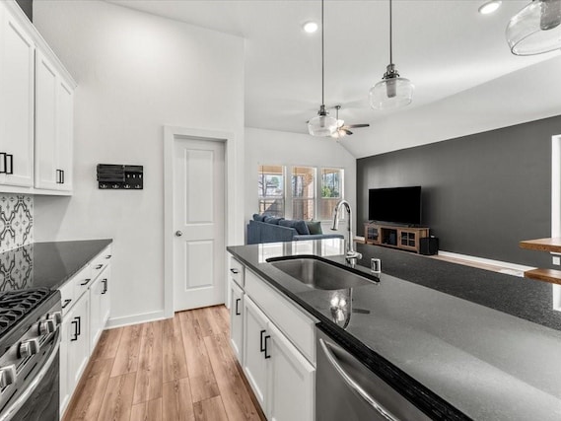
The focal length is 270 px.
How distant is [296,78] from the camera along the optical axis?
15.4ft

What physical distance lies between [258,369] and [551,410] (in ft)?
4.51

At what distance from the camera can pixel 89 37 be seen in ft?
8.93

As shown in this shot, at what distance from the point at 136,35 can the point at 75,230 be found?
214 centimetres

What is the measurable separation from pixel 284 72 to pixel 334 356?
449 cm

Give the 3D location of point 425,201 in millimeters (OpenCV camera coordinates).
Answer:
(3661, -221, 7064)

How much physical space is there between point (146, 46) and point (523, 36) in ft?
10.5

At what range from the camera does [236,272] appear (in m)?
2.00

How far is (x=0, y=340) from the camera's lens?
803 mm

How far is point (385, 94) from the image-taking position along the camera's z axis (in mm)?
1863

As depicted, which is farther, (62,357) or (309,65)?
(309,65)

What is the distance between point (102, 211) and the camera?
2756 mm

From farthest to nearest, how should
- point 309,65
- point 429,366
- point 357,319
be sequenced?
point 309,65 > point 357,319 > point 429,366

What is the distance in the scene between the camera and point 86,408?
1.68m

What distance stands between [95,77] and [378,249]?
3144 mm

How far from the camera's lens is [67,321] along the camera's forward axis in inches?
58.4

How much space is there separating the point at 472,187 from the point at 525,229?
1.25 metres

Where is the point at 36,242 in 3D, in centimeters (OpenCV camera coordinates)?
(-227, 30, 250)

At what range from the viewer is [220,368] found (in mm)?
2116

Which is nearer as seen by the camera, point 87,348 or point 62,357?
point 62,357

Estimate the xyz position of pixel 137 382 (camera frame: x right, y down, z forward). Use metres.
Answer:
(-1.03, 1.23, 1.94)

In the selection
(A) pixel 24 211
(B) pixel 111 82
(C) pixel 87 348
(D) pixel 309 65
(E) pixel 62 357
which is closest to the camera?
(E) pixel 62 357
